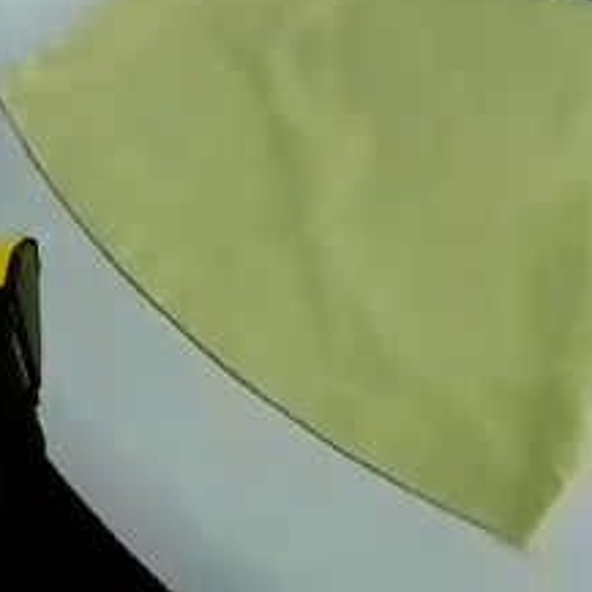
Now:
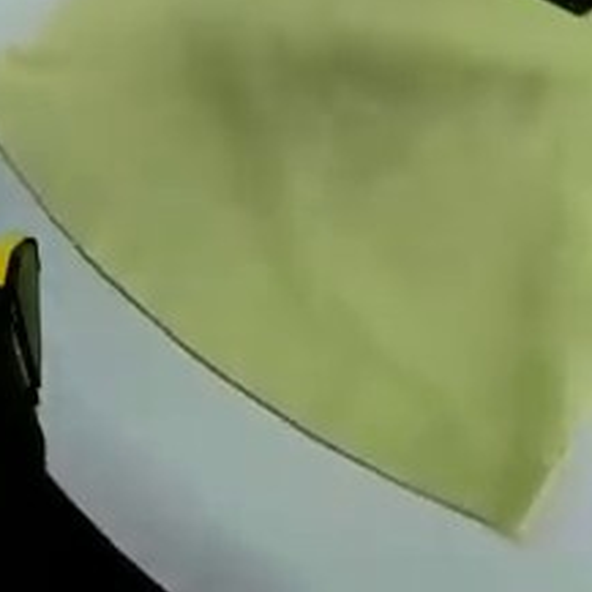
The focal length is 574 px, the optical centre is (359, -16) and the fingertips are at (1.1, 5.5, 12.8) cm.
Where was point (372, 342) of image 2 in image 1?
[391, 349]
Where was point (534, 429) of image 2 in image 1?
[548, 443]
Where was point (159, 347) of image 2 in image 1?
[175, 347]
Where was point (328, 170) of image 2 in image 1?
[352, 172]
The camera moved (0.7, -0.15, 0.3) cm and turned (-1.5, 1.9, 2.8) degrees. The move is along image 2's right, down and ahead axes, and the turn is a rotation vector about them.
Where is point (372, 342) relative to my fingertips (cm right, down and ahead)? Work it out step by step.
In image 1: (391, 349)
Lens distortion: too large to triangulate
Estimated depth ≈ 16.4 cm
Right of the camera ≈ 0.4 cm
Down from the camera ≈ 11.9 cm
Offset = (right, down, depth) − fingertips = (0.4, 11.9, 16.4) − (1.1, 5.5, 12.8) = (-0.7, 6.4, 3.6) cm
Would closing now pinch that exact spot? no
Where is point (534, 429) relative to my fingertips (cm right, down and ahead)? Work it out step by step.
In image 1: (548, 443)
Lens distortion: too large to triangulate
Estimated depth ≈ 13.0 cm
Right of the camera ≈ 5.3 cm
Down from the camera ≈ 13.6 cm
Offset = (right, down, depth) − fingertips = (5.3, 13.6, 13.0) − (1.1, 5.5, 12.8) = (4.2, 8.1, 0.2) cm
Would closing now pinch that exact spot? no
